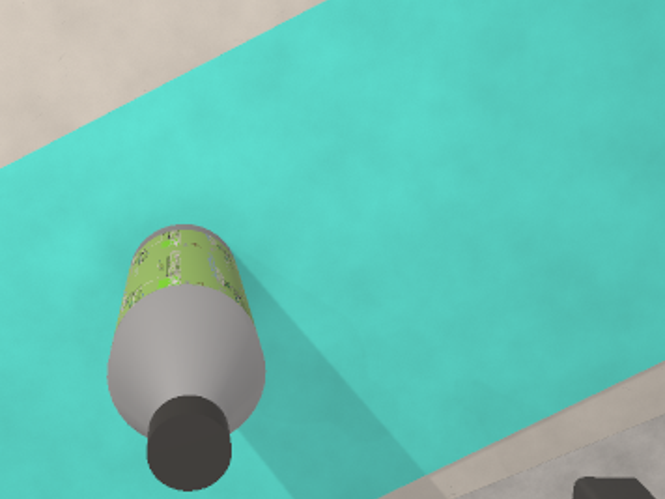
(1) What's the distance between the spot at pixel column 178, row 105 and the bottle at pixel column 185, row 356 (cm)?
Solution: 18.4
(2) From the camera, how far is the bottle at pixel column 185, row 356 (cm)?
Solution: 25.8
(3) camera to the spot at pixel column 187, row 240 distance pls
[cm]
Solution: 36.9
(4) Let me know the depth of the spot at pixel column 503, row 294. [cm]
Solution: 46.8
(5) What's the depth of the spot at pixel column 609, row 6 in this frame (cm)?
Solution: 43.1
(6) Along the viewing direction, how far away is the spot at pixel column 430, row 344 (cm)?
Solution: 46.7
